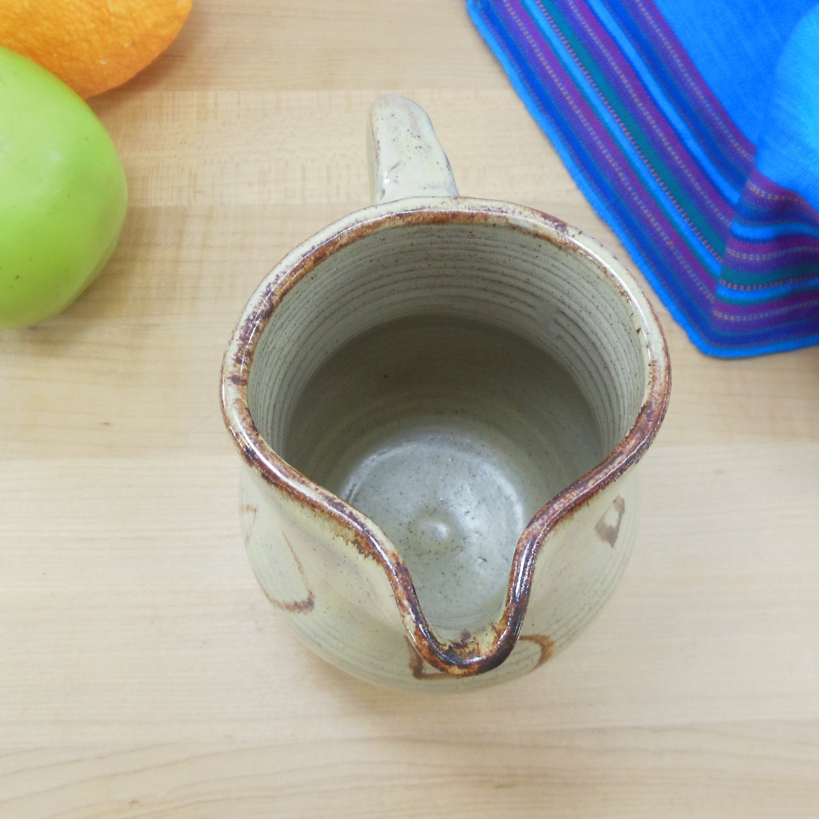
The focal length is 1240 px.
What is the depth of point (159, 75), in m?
0.431
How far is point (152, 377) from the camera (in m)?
0.392
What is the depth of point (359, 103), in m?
0.430
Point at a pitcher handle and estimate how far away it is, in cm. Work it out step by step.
Pixel: (405, 153)
Endpoints: (383, 96), (421, 196)
Apparent span = √((421 - 383)² + (196 - 96)²) = 107 px
Actual span ≈ 2.6 cm
Depth = focal length × actual span / apparent span = 1240 × 2.6 / 107 = 30.1 cm
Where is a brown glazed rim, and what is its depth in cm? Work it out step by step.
Pixel: (352, 517)
Endpoints: (404, 200), (489, 668)
Apparent span = √((489 - 404)² + (668 - 200)²) = 476 px
Actual span ≈ 9.8 cm
Depth = focal length × actual span / apparent span = 1240 × 9.8 / 476 = 25.5 cm
